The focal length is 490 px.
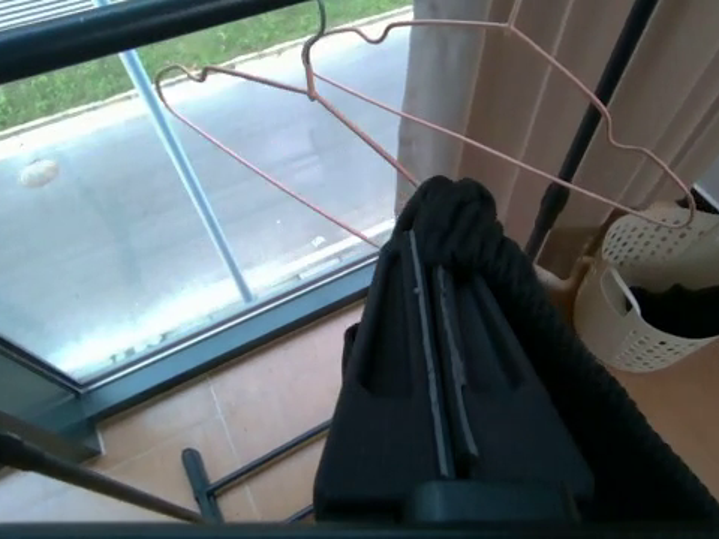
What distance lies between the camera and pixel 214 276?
1.350 meters

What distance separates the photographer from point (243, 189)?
1.140 meters

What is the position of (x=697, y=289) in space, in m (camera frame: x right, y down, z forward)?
(0.934, 0.056, 1.293)

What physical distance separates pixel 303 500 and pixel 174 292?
630mm

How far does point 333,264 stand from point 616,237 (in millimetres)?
810

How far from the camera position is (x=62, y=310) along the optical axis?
1.200 m

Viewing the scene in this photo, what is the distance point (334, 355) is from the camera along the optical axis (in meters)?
1.430

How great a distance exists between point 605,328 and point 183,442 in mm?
1166

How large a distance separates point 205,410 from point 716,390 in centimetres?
144.8

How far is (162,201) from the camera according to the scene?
107.2cm

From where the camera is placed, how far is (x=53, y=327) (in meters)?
1.224

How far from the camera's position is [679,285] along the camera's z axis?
137.6 centimetres

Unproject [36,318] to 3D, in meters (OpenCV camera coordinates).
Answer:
(-0.754, 0.115, 1.177)

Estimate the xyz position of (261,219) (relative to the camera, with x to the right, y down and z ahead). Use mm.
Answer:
(-246, -126, 1249)

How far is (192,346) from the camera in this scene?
4.661 feet

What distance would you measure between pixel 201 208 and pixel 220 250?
6.56 inches

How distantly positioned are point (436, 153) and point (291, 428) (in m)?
0.848

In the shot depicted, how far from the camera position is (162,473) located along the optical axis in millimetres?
1268
